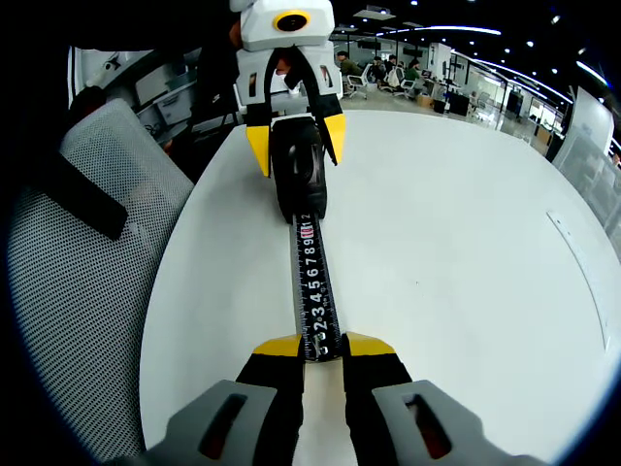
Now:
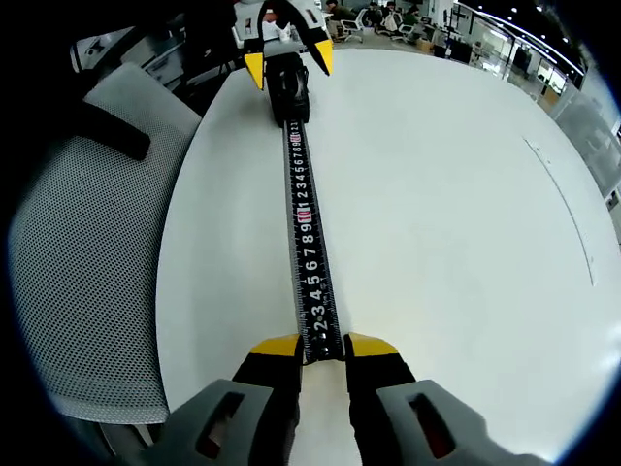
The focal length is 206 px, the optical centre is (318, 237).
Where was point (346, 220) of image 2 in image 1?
hidden
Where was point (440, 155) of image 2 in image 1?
[478, 267]
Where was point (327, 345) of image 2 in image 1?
on the gripper
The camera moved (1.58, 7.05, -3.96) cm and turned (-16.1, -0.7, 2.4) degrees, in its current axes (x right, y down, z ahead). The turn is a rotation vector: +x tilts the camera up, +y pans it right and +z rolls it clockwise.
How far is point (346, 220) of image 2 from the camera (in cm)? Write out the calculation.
In image 1: hidden, so can't triangulate
Depth ≈ 16.3 cm
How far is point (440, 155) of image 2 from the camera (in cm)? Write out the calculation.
In image 1: (478, 267)
Lens distortion: too large to triangulate
Depth ≈ 18.7 cm
